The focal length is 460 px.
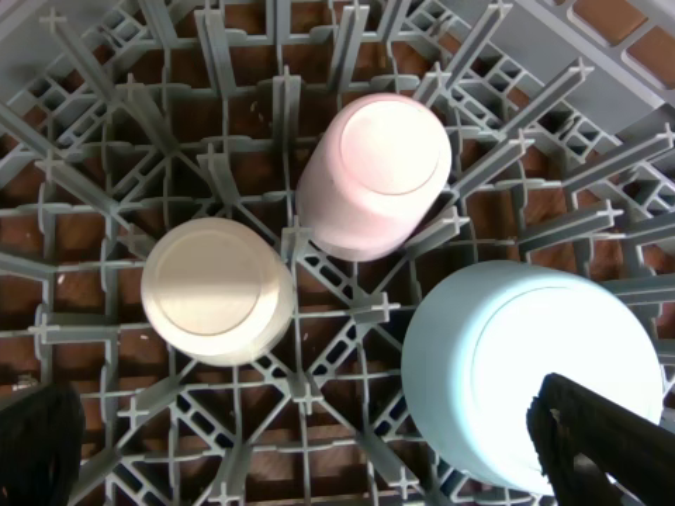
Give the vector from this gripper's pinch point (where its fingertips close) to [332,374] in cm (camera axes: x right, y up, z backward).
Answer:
(0.5, -4.0, -18.4)

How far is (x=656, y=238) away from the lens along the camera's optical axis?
304 millimetres

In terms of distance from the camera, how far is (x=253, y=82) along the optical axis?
310mm

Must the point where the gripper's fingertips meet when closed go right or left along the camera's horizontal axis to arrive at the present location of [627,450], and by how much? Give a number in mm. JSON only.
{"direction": "right", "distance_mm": 52}

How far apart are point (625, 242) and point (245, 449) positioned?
28.0 centimetres

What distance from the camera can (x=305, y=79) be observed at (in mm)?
315

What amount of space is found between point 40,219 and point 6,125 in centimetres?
6.1

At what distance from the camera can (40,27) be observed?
26.1 cm

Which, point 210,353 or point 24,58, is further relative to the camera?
point 24,58

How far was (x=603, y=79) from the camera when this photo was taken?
29.2 cm

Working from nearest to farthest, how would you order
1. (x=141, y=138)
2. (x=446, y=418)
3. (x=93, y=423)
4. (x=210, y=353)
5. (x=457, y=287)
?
(x=210, y=353)
(x=446, y=418)
(x=457, y=287)
(x=93, y=423)
(x=141, y=138)

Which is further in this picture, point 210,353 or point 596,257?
point 596,257

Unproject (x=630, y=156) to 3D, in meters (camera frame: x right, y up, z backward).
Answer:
(0.160, 0.053, -0.263)

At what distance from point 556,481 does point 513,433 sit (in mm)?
118

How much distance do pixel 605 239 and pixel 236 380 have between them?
26.5cm

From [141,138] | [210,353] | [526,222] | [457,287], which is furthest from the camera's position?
[526,222]

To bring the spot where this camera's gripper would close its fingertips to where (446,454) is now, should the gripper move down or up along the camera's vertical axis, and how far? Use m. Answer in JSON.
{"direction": "down", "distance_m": 0.066}

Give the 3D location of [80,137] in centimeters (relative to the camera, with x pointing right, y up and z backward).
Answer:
(-16.8, 7.6, -28.4)

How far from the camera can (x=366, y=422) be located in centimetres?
27.6

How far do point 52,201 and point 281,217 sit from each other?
0.480ft

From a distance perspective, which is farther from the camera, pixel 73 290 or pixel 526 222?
pixel 526 222

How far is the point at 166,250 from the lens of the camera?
0.186 meters

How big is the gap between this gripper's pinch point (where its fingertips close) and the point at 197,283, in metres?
0.105

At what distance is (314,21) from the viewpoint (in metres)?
0.322

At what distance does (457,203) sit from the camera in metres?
0.308

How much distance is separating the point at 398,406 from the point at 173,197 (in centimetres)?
18.9

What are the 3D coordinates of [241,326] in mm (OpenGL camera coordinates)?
(-40, -30, -184)
